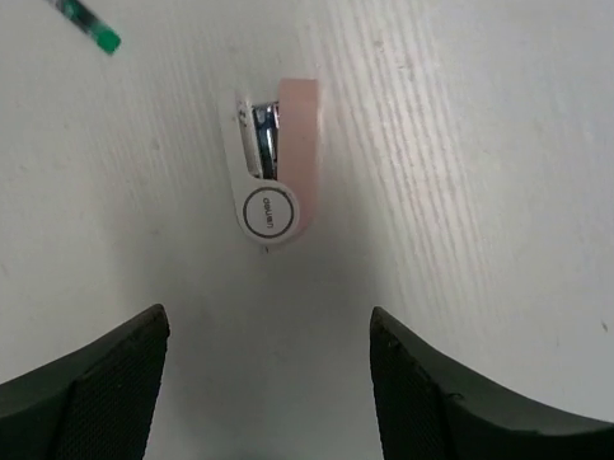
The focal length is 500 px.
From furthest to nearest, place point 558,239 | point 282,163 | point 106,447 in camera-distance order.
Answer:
point 558,239 → point 282,163 → point 106,447

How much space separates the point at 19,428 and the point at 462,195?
0.639 ft

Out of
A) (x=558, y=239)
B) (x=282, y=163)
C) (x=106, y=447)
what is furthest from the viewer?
(x=558, y=239)

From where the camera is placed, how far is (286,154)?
201 millimetres

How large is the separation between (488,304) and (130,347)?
170 mm

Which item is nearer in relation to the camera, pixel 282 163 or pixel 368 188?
pixel 282 163

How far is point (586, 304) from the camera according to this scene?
22.5 cm

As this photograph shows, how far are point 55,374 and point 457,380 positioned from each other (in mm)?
75

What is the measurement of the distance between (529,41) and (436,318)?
0.406ft

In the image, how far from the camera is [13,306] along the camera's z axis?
0.798 feet

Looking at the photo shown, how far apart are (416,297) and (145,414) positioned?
0.142 meters

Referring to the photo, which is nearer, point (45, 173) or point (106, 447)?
point (106, 447)

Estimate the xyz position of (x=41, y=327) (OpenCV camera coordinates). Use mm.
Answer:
(-135, 49, 244)

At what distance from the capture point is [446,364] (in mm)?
101

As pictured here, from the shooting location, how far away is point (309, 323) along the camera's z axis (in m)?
0.234

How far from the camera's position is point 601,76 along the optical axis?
211mm

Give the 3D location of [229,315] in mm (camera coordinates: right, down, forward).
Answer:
(-37, 41, 236)

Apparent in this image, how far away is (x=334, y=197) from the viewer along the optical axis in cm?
22.5

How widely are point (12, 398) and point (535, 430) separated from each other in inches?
3.10

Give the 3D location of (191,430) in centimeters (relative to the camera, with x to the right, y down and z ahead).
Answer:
(-5.9, 10.3, 24.7)

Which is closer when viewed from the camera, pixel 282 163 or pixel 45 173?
pixel 282 163

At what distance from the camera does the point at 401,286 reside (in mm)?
229

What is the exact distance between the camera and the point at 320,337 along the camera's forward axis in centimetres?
23.5
